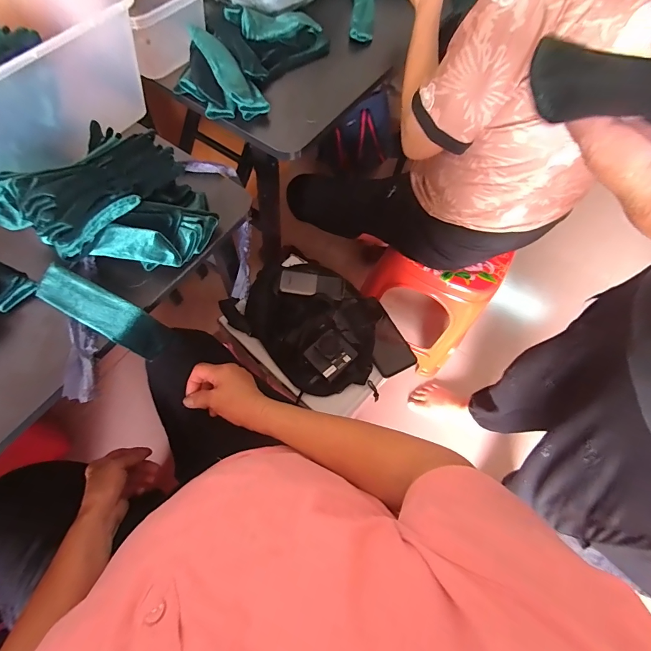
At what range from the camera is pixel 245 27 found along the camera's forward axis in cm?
53.0

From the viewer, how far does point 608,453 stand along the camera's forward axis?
41.5cm

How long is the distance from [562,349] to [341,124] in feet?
3.622

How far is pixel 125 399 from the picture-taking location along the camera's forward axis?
1.069 m

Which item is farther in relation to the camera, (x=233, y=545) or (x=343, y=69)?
(x=343, y=69)

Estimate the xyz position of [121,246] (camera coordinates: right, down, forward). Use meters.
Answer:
(-0.235, -0.091, 0.389)

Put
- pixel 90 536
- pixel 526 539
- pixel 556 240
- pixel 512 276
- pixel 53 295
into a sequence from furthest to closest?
pixel 512 276, pixel 556 240, pixel 90 536, pixel 53 295, pixel 526 539

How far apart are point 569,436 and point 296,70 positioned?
70.2 cm

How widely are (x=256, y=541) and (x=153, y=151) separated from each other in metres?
0.432

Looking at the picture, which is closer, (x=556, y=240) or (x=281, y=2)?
(x=281, y=2)

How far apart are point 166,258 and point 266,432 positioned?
24.5 centimetres

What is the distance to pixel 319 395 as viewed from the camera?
662 mm

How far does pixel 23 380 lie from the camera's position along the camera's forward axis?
13.62 inches

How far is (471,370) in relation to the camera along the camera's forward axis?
1243 millimetres

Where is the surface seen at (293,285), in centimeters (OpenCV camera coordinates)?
(-6.7, -8.0, 69.7)

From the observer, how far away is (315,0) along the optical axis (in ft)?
2.241

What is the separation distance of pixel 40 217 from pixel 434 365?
105.0 cm

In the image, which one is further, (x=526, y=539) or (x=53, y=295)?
(x=53, y=295)

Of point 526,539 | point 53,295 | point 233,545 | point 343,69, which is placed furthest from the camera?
point 343,69

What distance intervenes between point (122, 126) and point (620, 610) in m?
0.686

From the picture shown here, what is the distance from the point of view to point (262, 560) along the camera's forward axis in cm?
22.5

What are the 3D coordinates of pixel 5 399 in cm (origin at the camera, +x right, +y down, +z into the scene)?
(-32.7, 7.5, 34.0)

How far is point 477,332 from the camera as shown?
127.5cm
